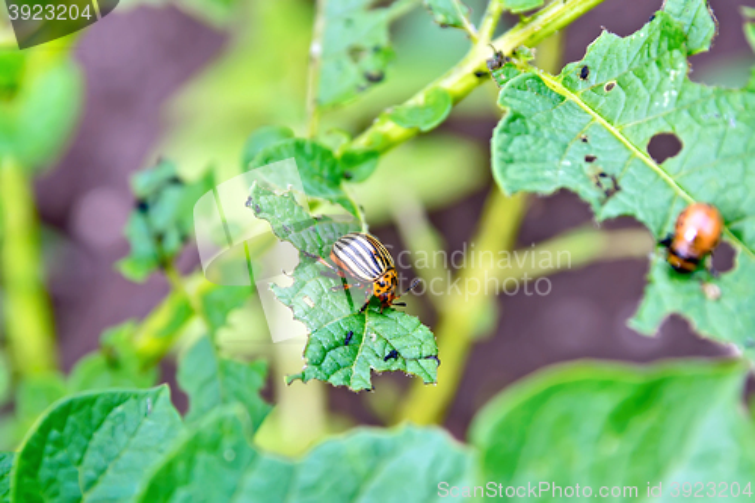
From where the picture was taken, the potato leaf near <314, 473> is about 7.3 cm away.
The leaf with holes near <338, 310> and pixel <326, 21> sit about 5.1 cm from each other.
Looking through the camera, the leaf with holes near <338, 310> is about 9.3 cm away.
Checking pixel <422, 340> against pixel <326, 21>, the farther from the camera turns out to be pixel <326, 21>.
